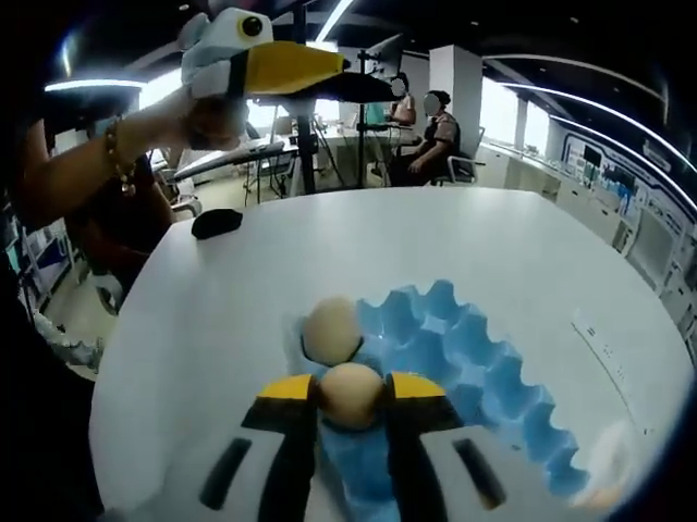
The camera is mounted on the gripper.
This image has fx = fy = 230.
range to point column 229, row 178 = 344cm.
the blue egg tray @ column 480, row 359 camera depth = 14cm.
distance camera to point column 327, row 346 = 14cm.
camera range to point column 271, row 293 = 23cm.
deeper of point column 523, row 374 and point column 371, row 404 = Point column 523, row 374.
